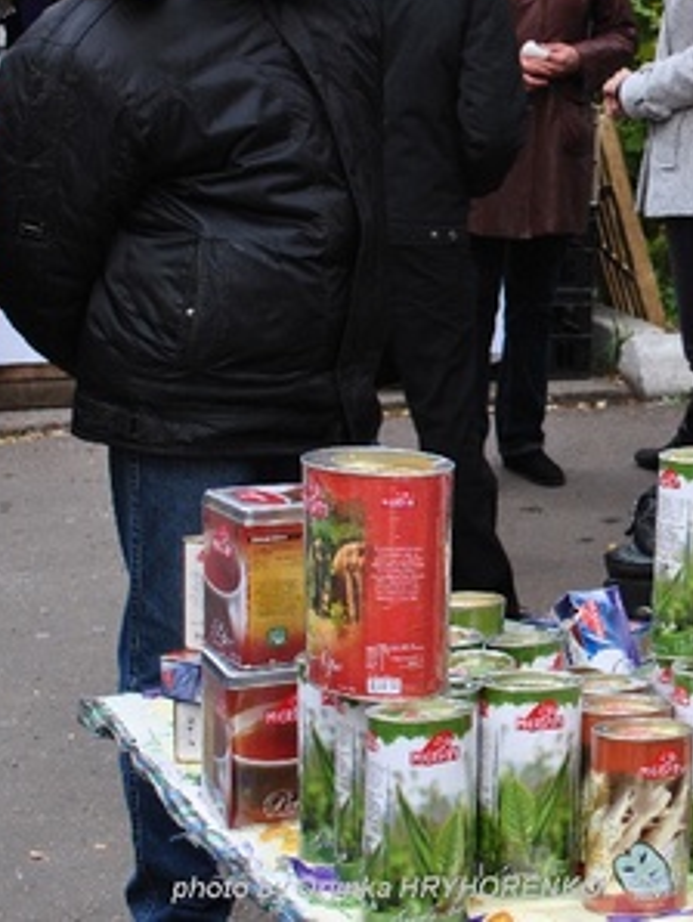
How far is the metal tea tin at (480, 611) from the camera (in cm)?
317.8
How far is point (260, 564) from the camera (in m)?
2.883
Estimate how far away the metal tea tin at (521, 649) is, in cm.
305.5
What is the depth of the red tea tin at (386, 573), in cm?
263.1
